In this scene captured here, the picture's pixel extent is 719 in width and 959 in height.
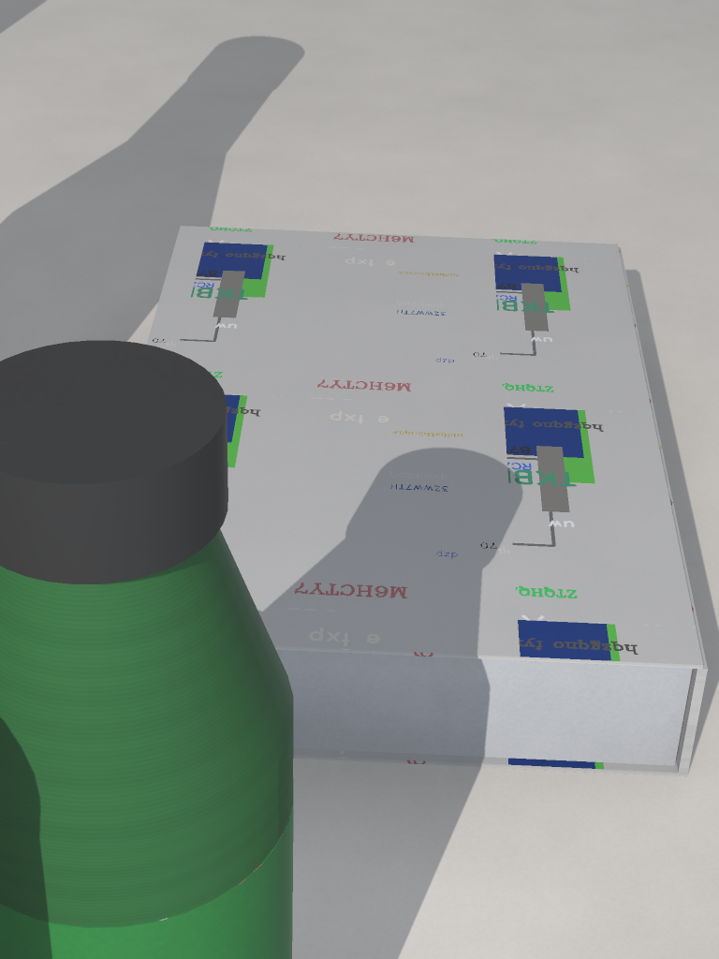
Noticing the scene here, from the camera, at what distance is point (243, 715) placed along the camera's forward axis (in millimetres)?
197

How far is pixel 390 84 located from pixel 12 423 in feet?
1.65

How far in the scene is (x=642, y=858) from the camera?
1.072 feet

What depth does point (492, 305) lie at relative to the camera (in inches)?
17.66

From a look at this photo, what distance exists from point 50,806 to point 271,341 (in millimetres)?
250

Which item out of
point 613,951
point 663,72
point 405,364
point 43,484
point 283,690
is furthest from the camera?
point 663,72

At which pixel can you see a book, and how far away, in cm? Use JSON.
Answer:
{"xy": [447, 494], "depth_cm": 37.5}

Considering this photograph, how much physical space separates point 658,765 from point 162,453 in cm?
19.8

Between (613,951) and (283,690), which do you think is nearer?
(283,690)

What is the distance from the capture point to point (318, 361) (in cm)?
42.1

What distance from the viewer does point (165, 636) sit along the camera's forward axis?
0.615 ft

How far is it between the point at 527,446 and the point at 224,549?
0.667 feet

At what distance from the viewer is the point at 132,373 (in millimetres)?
192

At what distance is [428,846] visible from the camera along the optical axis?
328 mm

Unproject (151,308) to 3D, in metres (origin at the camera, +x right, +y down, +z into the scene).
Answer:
(-0.062, -0.051, 0.504)

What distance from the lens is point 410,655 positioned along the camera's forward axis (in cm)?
33.0

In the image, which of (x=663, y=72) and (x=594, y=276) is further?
(x=663, y=72)

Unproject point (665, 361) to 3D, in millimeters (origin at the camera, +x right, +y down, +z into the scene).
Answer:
(88, -34, 486)
